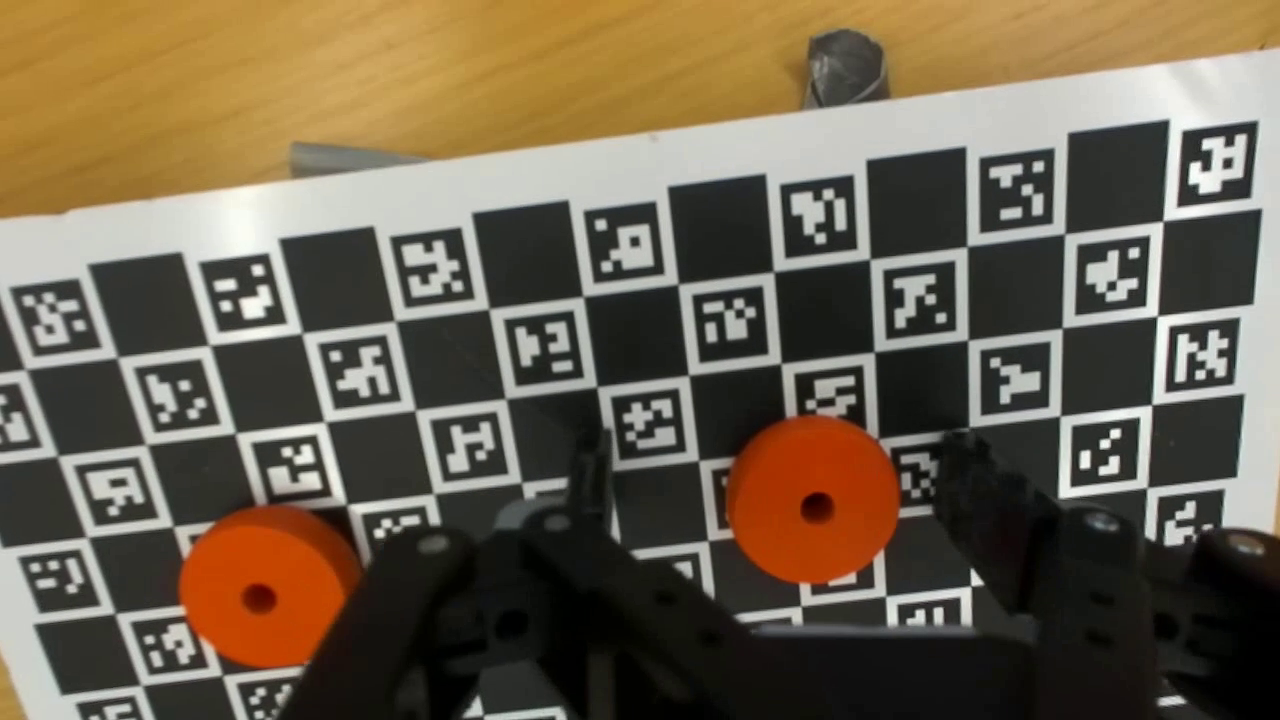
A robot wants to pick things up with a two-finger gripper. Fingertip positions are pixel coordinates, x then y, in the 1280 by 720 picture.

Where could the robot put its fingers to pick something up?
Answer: [[688, 547], [930, 432]]

